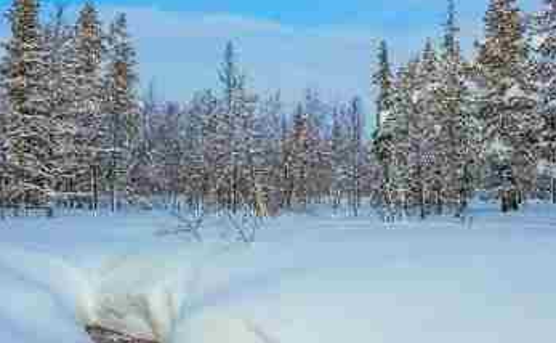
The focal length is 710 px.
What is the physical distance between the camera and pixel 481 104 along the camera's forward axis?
128 ft

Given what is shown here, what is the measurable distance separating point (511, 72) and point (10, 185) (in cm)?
2719

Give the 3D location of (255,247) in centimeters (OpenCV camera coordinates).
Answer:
(-57, 189, 1779)

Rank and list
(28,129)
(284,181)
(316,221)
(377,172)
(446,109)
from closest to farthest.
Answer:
(316,221)
(28,129)
(446,109)
(377,172)
(284,181)

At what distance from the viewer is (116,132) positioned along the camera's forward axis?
47.9m

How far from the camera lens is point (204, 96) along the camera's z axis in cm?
7793

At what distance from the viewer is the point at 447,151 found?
143 ft

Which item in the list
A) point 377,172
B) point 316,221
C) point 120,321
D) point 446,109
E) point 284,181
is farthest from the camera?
point 284,181

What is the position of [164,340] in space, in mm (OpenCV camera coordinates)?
(-2430, 3587, 15208)

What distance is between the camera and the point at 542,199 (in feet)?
186

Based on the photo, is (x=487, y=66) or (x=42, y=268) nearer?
(x=42, y=268)

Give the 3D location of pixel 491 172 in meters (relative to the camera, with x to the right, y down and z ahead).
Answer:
(12.15, 0.01, 40.89)

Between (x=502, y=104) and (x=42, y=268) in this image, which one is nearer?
(x=42, y=268)

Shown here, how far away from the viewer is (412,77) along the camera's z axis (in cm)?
5119

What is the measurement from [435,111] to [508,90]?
25.7 feet

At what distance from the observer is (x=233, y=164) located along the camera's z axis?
189 ft

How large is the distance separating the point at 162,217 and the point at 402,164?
20.5m

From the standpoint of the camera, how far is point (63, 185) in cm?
4584

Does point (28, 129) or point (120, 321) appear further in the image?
point (28, 129)

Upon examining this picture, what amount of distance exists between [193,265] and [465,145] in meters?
28.8

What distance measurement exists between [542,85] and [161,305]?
24.3 meters

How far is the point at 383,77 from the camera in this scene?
5765 centimetres

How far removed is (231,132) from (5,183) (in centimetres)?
2400
